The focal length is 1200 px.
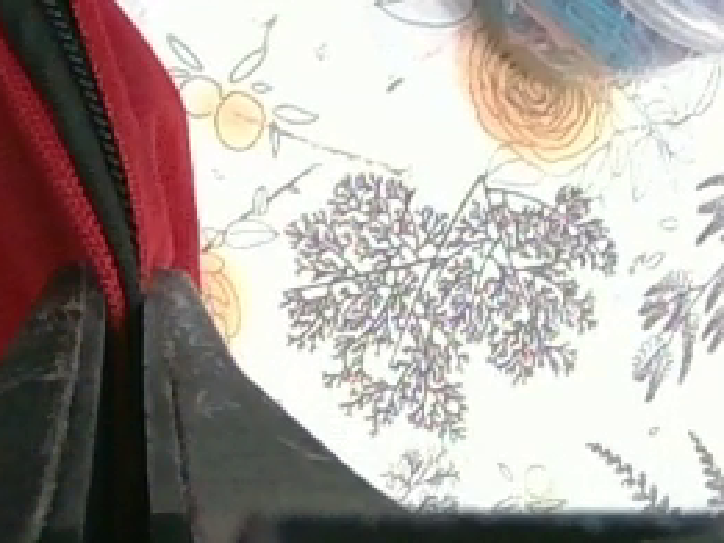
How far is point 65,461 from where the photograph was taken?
0.277 ft

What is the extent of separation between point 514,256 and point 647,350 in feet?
0.131

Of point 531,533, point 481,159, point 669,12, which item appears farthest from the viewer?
point 481,159

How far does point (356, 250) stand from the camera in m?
0.261

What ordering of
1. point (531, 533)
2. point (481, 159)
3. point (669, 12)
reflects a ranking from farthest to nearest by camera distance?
point (481, 159)
point (669, 12)
point (531, 533)

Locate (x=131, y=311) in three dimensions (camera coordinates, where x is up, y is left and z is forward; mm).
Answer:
(-4, 25, 127)

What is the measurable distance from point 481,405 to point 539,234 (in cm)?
4.2

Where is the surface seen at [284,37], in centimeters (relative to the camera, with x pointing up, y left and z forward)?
(5.1, 1.7, 25.9)

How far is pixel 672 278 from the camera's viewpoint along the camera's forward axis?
300 mm

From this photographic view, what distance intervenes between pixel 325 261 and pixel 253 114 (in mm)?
35

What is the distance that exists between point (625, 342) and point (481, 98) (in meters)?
0.065

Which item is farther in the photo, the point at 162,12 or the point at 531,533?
the point at 162,12

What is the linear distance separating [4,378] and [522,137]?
0.656 feet

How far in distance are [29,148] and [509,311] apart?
14.7 centimetres

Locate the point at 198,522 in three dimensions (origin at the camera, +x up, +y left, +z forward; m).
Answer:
(-0.015, 0.010, 0.074)

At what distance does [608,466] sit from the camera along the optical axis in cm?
28.5

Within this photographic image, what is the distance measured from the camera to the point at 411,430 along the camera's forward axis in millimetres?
262

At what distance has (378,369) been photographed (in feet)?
0.853

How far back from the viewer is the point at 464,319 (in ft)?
0.891

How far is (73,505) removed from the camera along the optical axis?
77mm

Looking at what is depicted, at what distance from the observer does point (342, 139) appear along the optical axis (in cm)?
26.2
